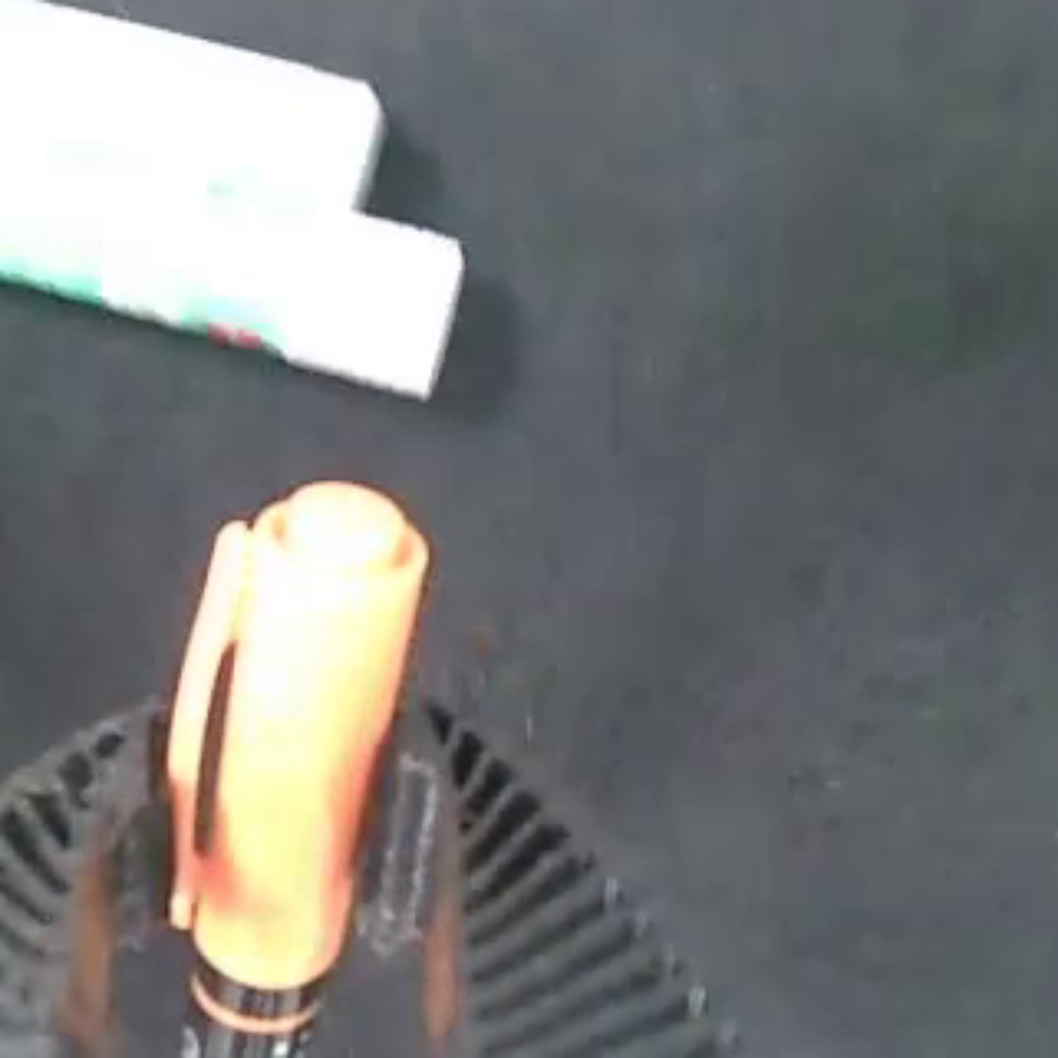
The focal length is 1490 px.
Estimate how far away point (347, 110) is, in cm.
21.5
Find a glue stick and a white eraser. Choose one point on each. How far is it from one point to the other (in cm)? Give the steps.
Glue stick: at (153, 278), depth: about 21.8 cm
White eraser: at (153, 90), depth: about 22.0 cm
Difference in the image plane: about 2.8 cm
Depth difference = 22.0 - 21.8 = 0.2 cm
Straight-line distance = sqrt(difference in the image plane^2 + depth difference^2) = sqrt(2.8^2 + 0.2^2) = 2.8 cm
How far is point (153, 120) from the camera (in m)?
0.220
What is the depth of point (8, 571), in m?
0.228
